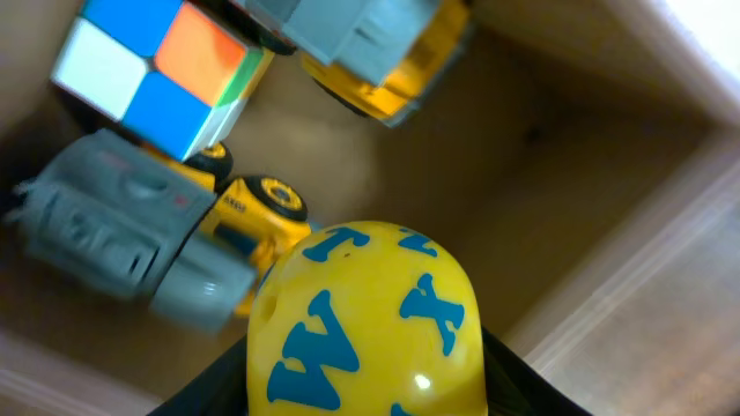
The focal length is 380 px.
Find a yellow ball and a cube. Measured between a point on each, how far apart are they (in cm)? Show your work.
Yellow ball: at (365, 342), depth ≈ 6.7 cm
Cube: at (155, 65), depth ≈ 12.7 cm
Difference in the image plane ≈ 10.3 cm
Depth difference = 12.7 - 6.7 = 6.0 cm
Total distance = √(difference in the image plane² + depth difference²) = √(10.3² + 6.0²) = 11.9 cm
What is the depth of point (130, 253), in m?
0.129
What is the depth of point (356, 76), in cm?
12.1
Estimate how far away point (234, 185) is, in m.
0.156
